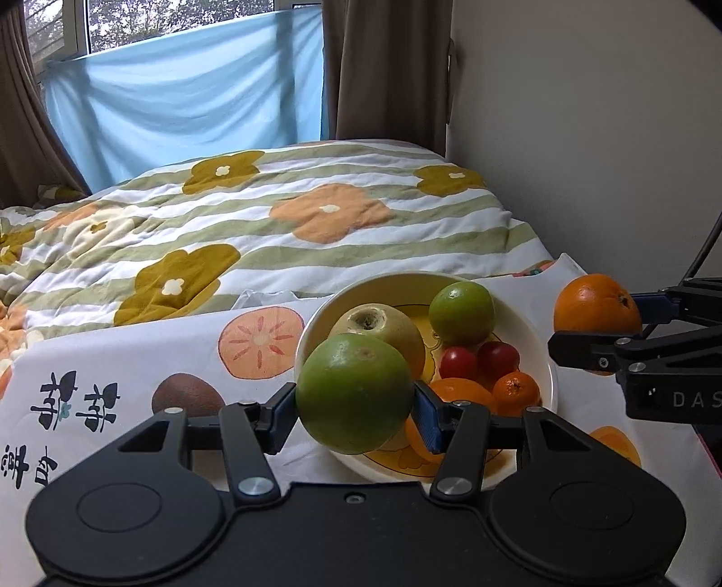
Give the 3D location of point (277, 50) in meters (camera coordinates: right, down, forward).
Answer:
(-0.325, -1.097, 1.060)

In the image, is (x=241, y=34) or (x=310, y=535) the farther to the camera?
(x=241, y=34)

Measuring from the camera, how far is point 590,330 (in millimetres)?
136

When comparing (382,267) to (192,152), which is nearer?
(382,267)

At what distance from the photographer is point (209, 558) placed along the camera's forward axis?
0.04 metres

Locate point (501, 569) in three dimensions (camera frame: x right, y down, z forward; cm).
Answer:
(2.4, 4.1, 3.9)

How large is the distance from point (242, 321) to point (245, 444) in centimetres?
24.5

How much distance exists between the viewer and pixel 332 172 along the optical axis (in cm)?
94.1

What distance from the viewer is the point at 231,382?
259 mm

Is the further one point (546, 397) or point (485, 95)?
point (485, 95)

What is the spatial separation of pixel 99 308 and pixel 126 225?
325mm

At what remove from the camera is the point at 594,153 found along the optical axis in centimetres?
61.4

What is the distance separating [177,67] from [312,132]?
2.322ft

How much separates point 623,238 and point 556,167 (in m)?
0.29

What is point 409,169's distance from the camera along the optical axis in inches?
38.86

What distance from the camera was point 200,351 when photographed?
281mm

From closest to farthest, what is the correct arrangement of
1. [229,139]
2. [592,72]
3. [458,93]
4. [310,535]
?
[310,535] < [592,72] < [458,93] < [229,139]

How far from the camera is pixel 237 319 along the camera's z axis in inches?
12.17

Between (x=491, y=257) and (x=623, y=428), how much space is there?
19.84 inches

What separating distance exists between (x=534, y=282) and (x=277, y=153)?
38.16 inches

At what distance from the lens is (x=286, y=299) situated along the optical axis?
53.2cm

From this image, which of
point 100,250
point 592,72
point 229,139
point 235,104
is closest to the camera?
point 592,72

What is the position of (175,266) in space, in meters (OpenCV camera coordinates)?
(-0.391, -0.101, 0.653)
